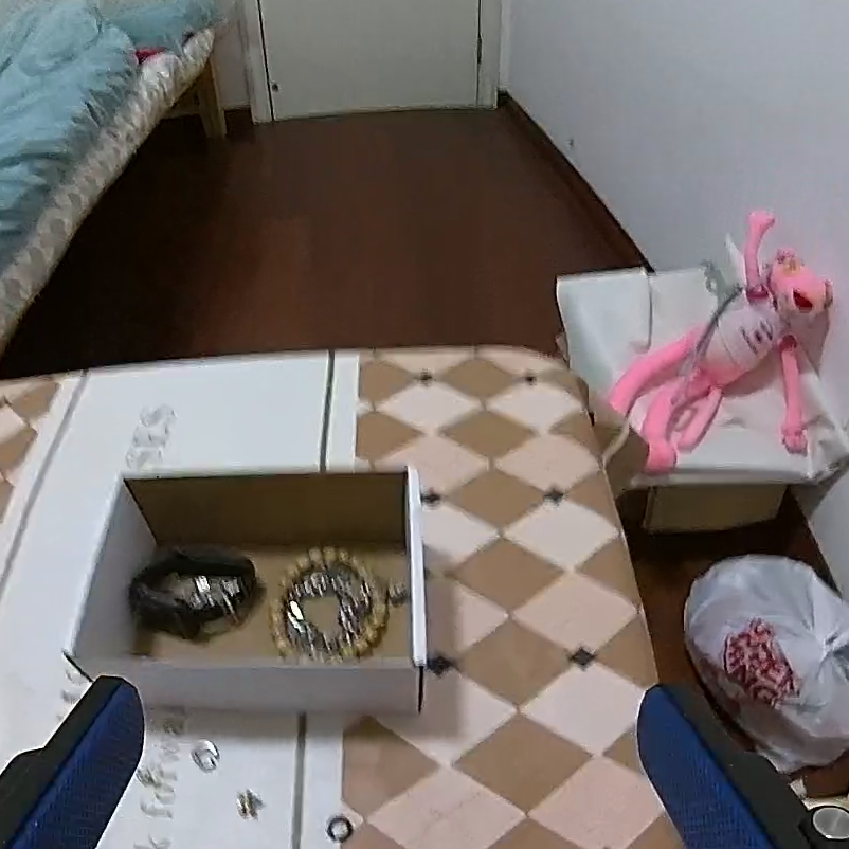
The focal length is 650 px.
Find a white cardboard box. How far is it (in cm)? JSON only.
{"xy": [267, 517], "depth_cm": 39.3}
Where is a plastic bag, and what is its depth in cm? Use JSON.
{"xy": [778, 646], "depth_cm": 61.2}
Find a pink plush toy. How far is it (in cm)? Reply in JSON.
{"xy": [690, 374], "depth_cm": 84.1}
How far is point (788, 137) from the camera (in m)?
0.709
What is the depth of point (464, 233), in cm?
152.8
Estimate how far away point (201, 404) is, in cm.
50.4
